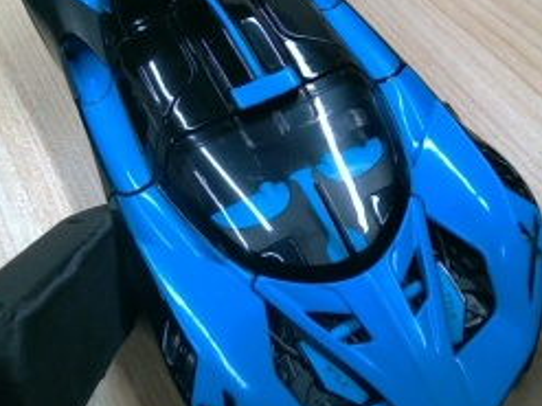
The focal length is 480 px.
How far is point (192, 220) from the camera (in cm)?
7.4
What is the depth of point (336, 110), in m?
0.076
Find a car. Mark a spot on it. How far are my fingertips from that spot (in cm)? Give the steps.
Where the fingertips would meet: pixel (344, 214), depth ≈ 11.2 cm
Car: pixel (334, 222), depth ≈ 7.2 cm
Ahead = object depth - fingertip depth = 7.2 - 11.2 = -4.0 cm
Right of the fingertips ≈ -0.5 cm
Down from the fingertips ≈ -0.1 cm
Distance = √(ahead² + right² + down²) = √((-4.0)² + (-0.5)² + (-0.1)²) = 4.0 cm
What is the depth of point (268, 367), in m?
0.068
